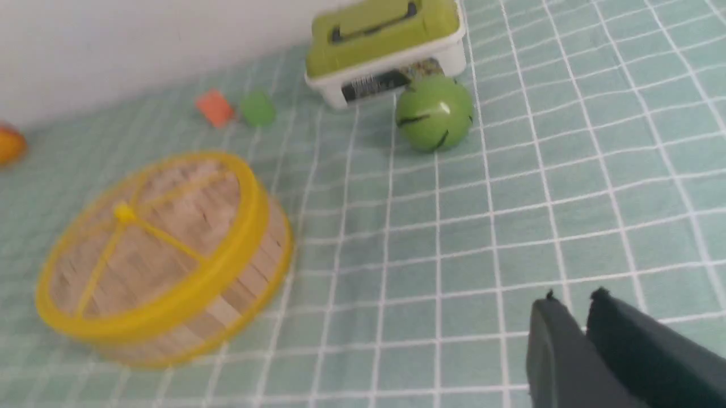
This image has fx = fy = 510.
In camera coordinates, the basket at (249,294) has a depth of three hundred ninety-two millimetres.
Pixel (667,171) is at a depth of three hundred fifty-two millimetres.
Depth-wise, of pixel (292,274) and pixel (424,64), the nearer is pixel (292,274).
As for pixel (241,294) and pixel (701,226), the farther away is pixel (241,294).
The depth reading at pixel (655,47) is four hundred thirty-six millimetres.
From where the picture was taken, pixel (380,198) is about four hundred fifty-three millimetres away.
